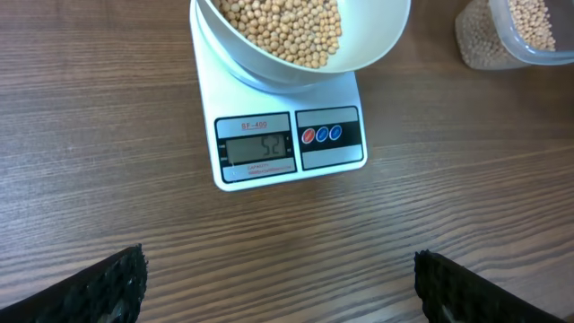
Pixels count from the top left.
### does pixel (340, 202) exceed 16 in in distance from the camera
no

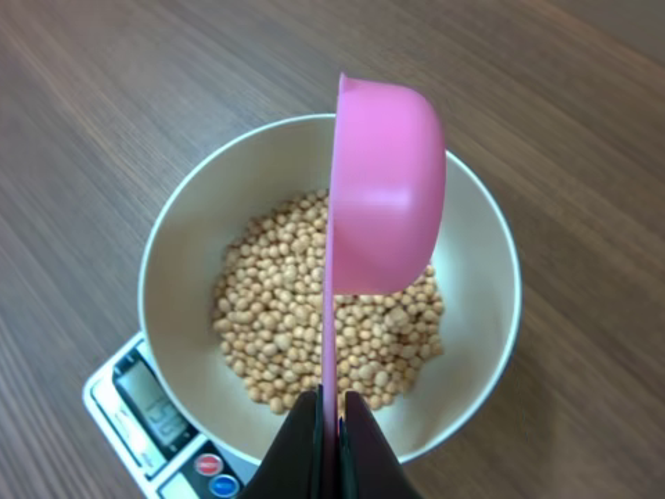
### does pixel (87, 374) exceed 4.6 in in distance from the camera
yes

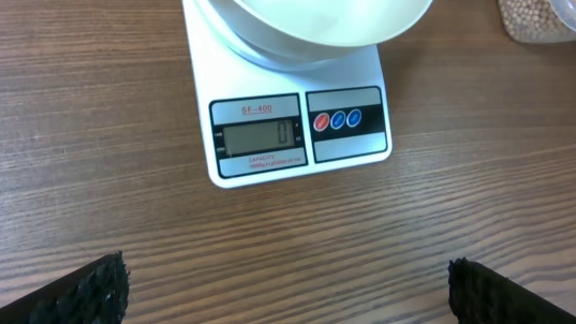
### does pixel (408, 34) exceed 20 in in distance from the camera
no

